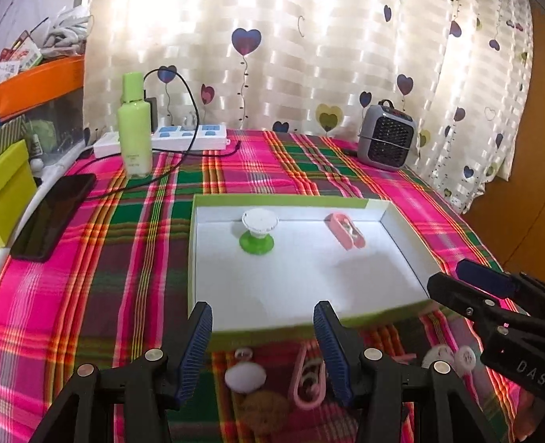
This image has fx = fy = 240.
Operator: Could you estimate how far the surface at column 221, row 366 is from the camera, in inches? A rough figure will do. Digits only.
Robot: 6
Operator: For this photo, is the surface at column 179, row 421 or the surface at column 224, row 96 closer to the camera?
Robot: surface at column 179, row 421
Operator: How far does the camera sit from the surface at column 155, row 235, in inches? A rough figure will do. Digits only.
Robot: 9
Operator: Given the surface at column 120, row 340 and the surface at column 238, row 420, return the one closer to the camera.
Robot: surface at column 238, row 420
